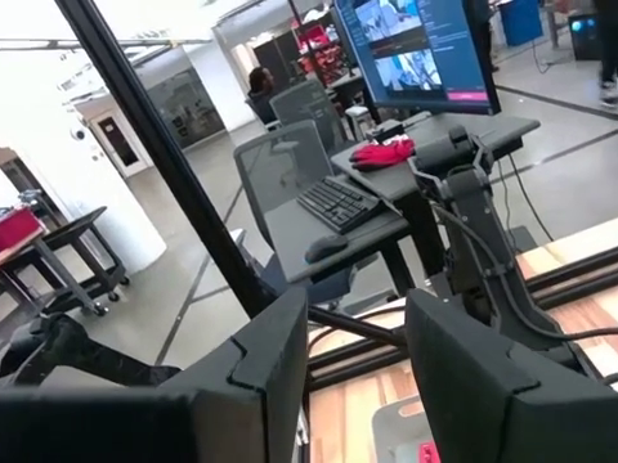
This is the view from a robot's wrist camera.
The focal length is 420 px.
| the surface at 601,188 distance from the surface at 159,201 | 4.73 m. |
| the surface at 402,59 depth | 1.16 m. |
| depth to the surface at 89,314 | 4.05 m. |
